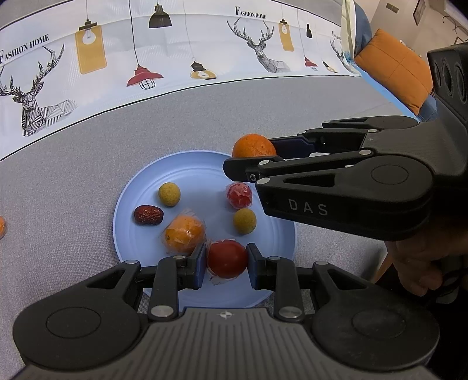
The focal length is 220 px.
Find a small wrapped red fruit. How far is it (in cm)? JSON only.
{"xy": [239, 195], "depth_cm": 25.3}
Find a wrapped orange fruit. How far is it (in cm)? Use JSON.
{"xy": [184, 234], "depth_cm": 19.9}
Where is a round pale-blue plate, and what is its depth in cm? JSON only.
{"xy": [132, 202], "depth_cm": 22.9}
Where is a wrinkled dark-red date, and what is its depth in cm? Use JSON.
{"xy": [148, 215], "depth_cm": 22.2}
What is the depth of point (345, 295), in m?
0.062
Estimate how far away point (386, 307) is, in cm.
5.1
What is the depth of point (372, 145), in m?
0.100
